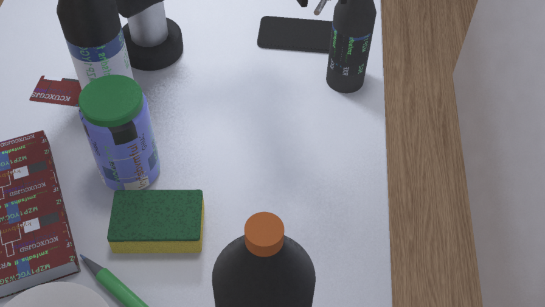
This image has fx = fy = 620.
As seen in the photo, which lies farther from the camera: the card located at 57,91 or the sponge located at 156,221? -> the card
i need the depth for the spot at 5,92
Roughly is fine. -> 967 mm
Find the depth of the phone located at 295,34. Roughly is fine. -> 1046 mm
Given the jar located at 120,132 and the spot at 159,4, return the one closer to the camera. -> the jar located at 120,132
